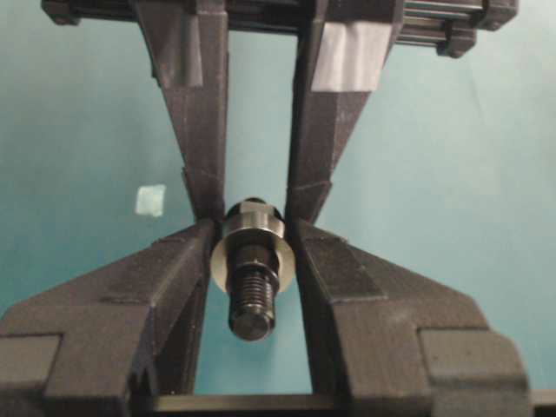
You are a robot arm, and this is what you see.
Which lies at a shorter distance from the camera: the spot at (317, 46) or the washer seen at (223, 261)? Reply in plain English.
=> It looks like the spot at (317, 46) is nearer.
Is the pale tape scrap seen at (150, 199) nearer than 0.4 m to the camera or not?
=> Yes
What depth does the camera see the spot at (532, 32) at, in meters? Round it. Reply in plain English.
=> 0.33 m, roughly.
Measure how far the pale tape scrap seen at (150, 199) and the washer seen at (223, 261) are from each other. In meters, please. Round it. Reply in plain English.
=> approx 0.08 m
